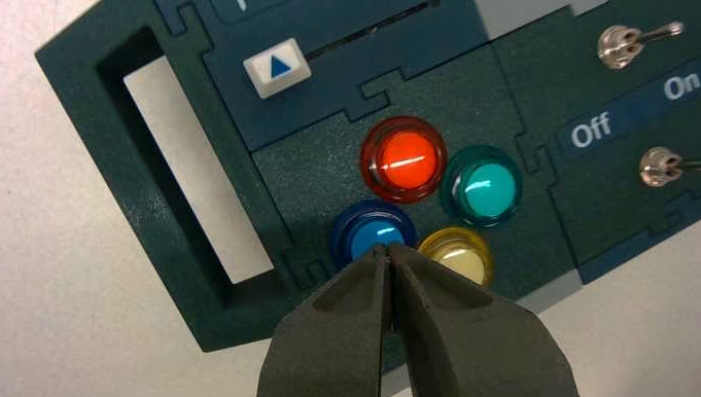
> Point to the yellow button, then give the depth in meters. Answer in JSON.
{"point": [456, 252], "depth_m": 0.168}
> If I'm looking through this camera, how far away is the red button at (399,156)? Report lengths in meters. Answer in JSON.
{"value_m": 0.159}
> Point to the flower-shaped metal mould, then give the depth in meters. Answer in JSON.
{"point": null, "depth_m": null}
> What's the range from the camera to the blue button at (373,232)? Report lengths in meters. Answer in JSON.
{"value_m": 0.161}
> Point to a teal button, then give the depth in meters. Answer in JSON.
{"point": [484, 188], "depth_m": 0.165}
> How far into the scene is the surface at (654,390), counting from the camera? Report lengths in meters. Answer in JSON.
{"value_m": 0.310}
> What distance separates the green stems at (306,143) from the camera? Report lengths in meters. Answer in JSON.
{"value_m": null}
